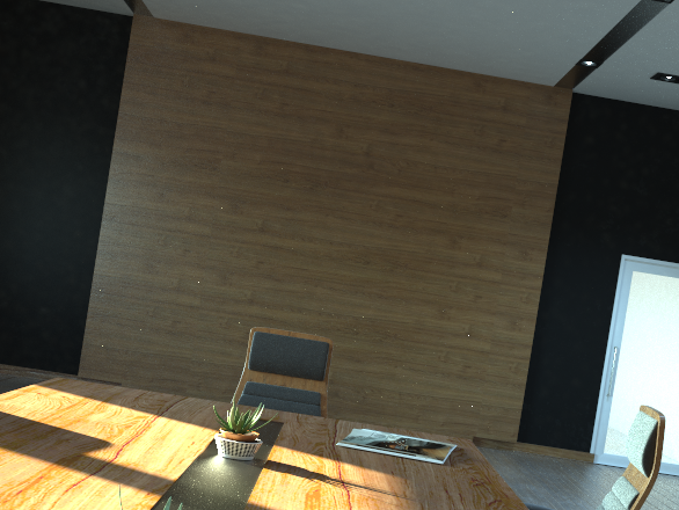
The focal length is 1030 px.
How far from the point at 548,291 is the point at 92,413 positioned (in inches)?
292

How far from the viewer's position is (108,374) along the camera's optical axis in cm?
1027

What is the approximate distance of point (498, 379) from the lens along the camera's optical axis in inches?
403

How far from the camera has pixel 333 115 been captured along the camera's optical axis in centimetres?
1035

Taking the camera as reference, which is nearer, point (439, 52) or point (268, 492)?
point (268, 492)

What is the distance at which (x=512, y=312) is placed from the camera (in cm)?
1027

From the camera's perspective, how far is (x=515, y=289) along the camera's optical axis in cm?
1027

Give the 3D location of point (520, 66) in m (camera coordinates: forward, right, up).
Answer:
(9.78, 1.73, 1.78)

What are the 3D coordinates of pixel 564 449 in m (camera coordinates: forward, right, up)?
(10.31, 2.31, -1.99)

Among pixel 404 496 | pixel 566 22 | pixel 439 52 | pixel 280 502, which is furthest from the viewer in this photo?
pixel 439 52

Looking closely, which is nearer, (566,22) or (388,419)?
(566,22)

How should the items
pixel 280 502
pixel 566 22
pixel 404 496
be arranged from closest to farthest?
pixel 280 502 < pixel 404 496 < pixel 566 22

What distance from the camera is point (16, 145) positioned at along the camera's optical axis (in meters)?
10.5

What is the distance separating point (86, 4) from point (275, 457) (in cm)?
805

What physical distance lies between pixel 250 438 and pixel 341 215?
7261mm

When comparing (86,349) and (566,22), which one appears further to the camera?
(86,349)

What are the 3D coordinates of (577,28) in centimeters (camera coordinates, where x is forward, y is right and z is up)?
(822, 191, 181)

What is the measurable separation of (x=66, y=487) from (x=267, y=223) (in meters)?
7.95

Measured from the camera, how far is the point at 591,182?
10.4m

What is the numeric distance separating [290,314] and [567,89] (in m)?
3.59

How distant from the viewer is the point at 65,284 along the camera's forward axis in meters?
10.4

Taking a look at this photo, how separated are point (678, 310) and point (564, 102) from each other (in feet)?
7.97

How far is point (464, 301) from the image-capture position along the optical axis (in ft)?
33.7
